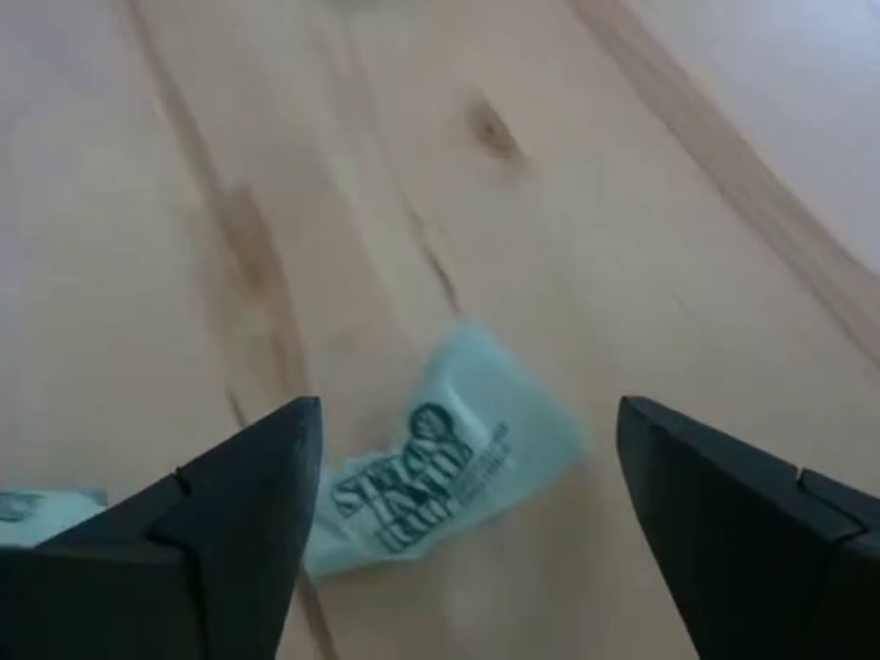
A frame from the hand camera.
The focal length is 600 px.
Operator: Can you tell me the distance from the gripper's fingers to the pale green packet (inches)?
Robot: 0.1 in.
